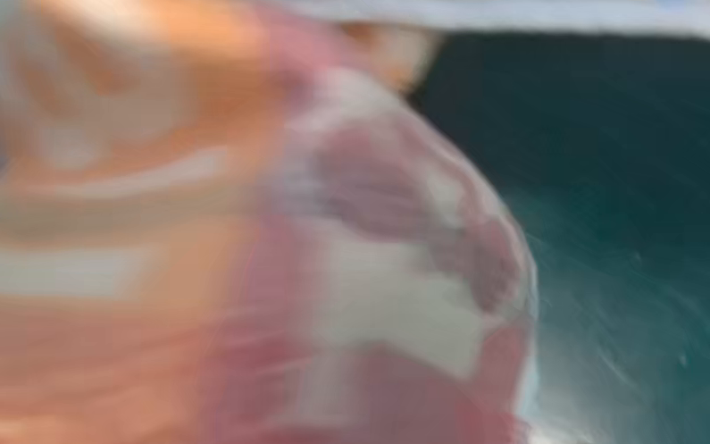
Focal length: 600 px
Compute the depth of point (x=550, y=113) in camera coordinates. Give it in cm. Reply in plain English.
The depth at point (x=550, y=113) is 13.5 cm.
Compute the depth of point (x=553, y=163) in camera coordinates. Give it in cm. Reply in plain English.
The depth at point (x=553, y=163) is 13.7 cm.
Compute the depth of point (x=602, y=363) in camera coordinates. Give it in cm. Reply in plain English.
The depth at point (x=602, y=363) is 13.9 cm.
